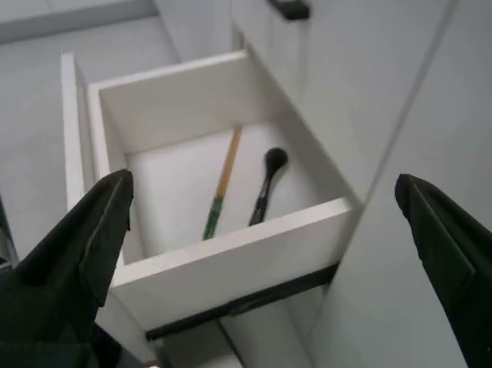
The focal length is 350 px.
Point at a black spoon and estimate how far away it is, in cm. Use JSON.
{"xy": [276, 156], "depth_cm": 57.4}
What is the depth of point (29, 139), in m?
1.164
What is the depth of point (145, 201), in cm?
54.6
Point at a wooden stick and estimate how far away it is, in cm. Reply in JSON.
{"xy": [217, 204], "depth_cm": 53.1}
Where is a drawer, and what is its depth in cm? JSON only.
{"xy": [151, 121], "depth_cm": 57.0}
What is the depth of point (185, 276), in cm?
35.9
